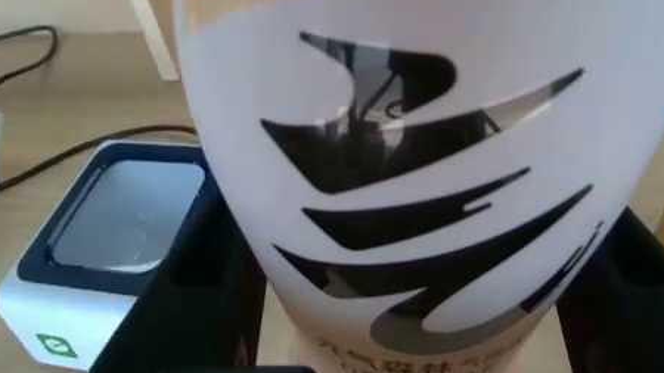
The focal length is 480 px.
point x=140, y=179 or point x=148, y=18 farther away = point x=148, y=18
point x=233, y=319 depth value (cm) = 8.1
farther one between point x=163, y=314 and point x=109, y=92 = point x=109, y=92
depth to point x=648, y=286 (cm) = 7.7
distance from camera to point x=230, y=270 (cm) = 8.6
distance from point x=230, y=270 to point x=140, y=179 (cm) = 20.5
